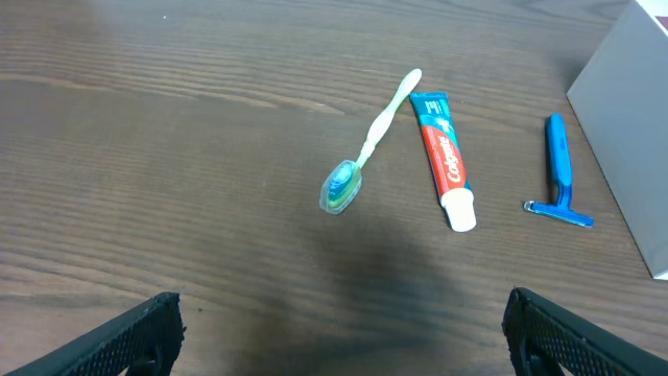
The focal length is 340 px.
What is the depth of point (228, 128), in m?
0.290
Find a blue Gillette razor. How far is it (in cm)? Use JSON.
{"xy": [557, 210], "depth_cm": 23.4}
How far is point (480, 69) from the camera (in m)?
0.348
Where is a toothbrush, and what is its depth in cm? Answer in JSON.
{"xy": [341, 186], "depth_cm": 23.4}
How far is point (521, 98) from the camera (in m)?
0.322
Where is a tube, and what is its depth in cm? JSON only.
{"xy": [430, 106], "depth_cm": 29.3}
